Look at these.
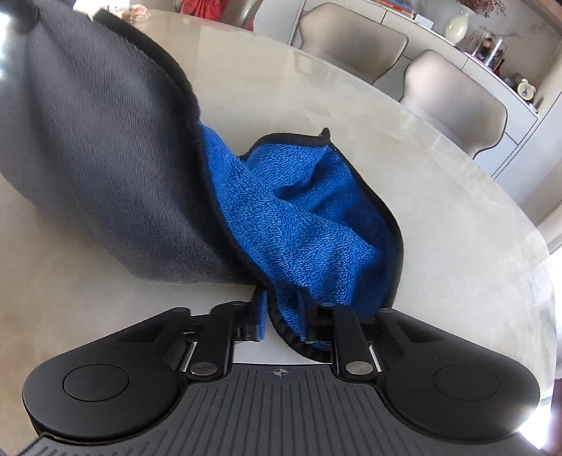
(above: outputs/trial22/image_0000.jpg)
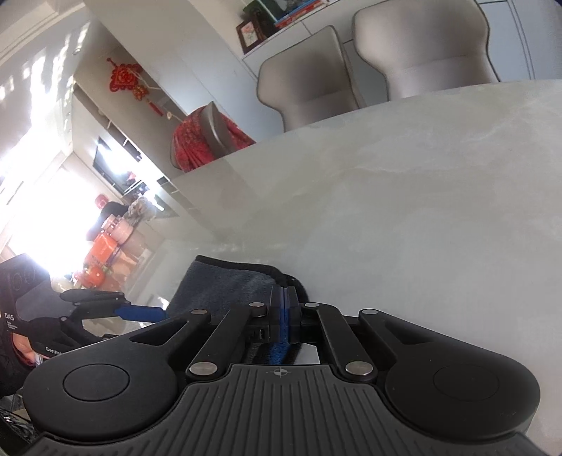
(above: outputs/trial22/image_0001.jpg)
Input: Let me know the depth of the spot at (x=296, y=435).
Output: ~3.8 cm.
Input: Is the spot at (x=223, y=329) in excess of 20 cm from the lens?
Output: Nope.
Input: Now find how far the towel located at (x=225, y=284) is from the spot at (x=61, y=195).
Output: ~545.8 cm.
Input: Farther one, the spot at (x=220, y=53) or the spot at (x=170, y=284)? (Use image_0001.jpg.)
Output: The spot at (x=220, y=53).
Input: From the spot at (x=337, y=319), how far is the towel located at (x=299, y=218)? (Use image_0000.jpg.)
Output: ~9.6 cm.
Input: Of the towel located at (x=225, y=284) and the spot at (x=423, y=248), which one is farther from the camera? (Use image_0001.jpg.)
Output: The towel located at (x=225, y=284).
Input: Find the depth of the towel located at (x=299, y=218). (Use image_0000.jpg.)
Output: ~17.3 cm.
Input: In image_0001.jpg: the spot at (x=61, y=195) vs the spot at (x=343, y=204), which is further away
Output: The spot at (x=61, y=195).
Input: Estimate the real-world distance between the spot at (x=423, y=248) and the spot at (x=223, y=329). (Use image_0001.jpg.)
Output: ~15.0 cm.
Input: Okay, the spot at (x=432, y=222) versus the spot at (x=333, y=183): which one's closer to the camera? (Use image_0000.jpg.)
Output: The spot at (x=333, y=183).
